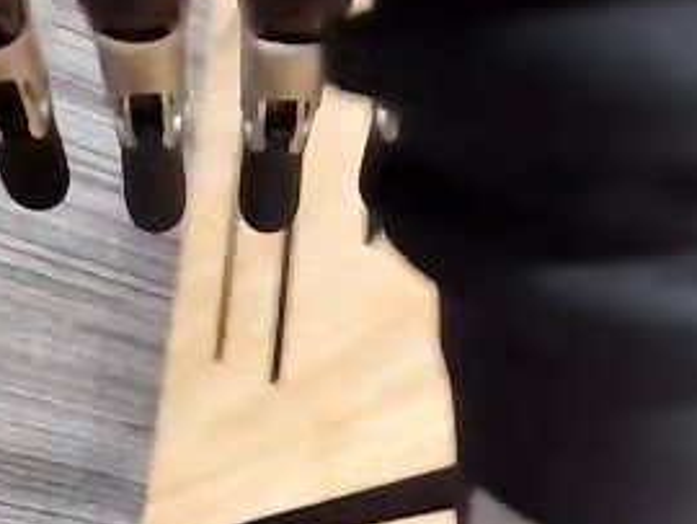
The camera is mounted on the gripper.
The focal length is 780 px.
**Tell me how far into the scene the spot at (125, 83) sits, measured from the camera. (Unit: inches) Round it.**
7 inches

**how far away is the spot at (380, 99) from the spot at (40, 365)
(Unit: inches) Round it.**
25 inches

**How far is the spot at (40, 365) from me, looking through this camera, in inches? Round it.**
25 inches

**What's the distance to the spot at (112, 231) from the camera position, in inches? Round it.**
29 inches

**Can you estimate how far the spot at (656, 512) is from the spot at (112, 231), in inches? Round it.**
28 inches

